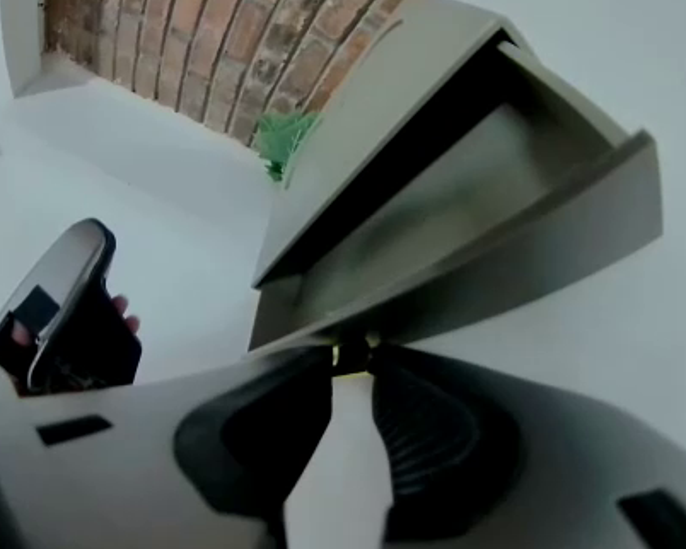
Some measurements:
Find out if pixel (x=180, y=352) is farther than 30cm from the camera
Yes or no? Yes.
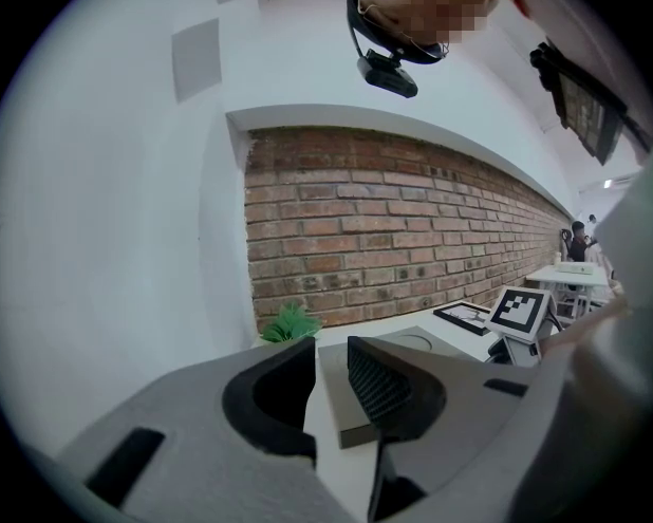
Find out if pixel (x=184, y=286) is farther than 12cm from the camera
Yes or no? Yes.
